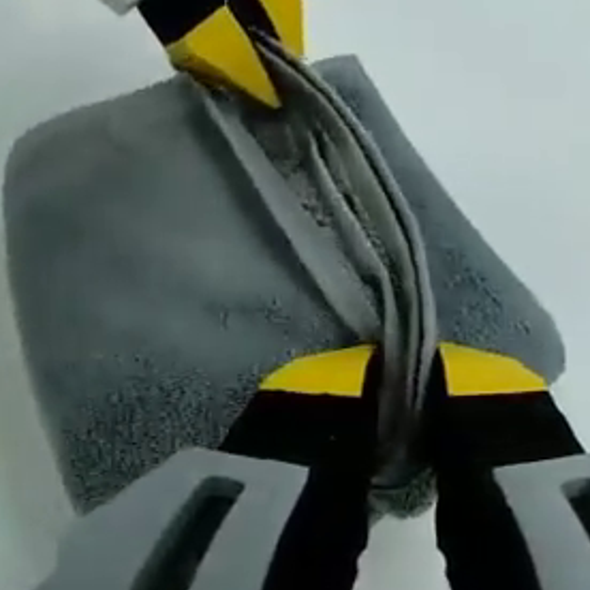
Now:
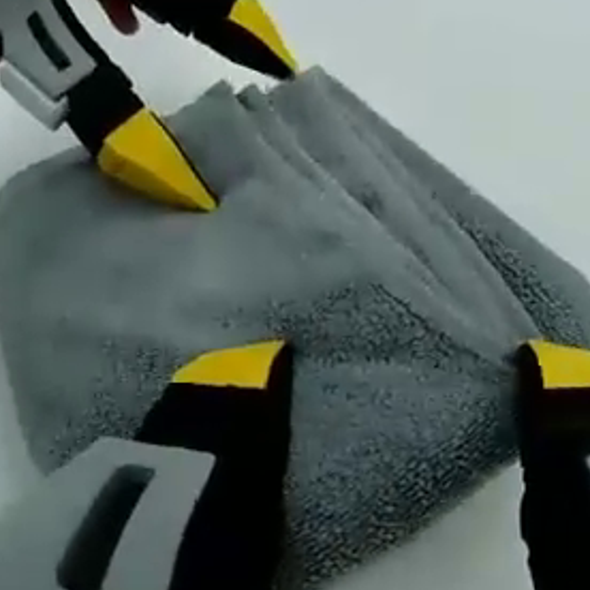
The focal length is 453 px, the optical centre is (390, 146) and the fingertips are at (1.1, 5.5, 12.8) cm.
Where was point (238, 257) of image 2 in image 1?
[239, 245]
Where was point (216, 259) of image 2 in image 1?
[220, 245]
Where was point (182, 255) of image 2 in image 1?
[191, 237]
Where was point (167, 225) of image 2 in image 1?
[187, 207]
